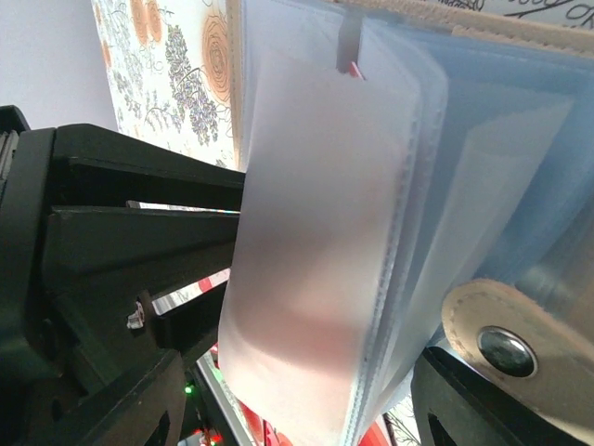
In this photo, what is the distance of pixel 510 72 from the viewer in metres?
0.065

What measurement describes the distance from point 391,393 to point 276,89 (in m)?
0.077

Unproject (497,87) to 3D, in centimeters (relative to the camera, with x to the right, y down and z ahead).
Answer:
(3.3, -2.2, 6.5)

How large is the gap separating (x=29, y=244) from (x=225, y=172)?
5.8 centimetres

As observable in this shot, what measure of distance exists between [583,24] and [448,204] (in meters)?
0.036

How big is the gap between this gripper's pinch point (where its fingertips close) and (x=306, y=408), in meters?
0.012

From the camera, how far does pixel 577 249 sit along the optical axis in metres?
0.071

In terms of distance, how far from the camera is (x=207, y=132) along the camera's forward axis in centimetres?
23.1

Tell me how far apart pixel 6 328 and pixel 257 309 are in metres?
0.052

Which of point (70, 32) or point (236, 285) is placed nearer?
point (236, 285)

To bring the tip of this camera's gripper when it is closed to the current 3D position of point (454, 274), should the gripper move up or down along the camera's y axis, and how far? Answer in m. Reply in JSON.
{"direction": "up", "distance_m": 0.025}

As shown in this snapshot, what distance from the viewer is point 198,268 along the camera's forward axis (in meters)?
0.102

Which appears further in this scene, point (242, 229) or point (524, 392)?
point (242, 229)

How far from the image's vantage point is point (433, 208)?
0.074m

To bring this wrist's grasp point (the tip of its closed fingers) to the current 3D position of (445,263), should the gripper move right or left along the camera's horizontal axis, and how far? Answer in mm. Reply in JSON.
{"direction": "right", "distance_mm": 27}

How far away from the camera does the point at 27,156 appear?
0.338 ft

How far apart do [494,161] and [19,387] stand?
0.336 ft

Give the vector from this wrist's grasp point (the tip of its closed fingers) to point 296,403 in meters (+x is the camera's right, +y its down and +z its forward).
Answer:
(-0.002, 0.011, 0.005)

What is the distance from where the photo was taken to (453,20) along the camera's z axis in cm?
8.5

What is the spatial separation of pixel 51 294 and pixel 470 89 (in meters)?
0.087

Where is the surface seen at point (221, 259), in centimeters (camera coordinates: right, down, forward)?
(-2.0, 1.0, 10.6)

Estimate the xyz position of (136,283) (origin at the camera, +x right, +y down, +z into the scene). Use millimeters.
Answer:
(-37, 14, 92)

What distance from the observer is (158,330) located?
12.1 centimetres

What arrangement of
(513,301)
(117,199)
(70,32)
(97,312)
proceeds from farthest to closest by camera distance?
(70,32) → (117,199) → (97,312) → (513,301)

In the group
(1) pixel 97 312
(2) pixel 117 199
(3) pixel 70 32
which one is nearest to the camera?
(1) pixel 97 312

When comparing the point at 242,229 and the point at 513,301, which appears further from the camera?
the point at 242,229

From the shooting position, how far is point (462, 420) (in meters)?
0.067
